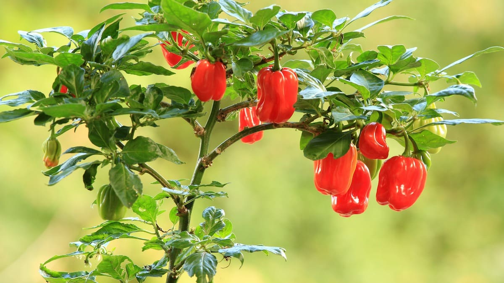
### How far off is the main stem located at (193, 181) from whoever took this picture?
73.1 cm.

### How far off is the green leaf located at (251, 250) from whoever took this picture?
67.4 cm.

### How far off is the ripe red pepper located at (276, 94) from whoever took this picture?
66.3 cm.

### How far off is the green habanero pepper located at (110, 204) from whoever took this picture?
66.5 cm.

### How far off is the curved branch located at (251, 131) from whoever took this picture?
71.8 cm.

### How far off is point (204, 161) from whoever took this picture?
73.0 cm.

